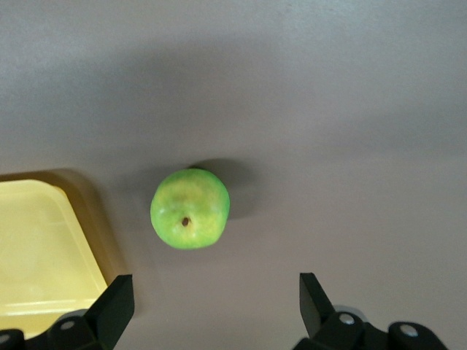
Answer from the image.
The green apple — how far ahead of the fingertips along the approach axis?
4.0 in
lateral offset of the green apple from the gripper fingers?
Left: 1.2 in
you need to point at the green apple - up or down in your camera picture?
Up
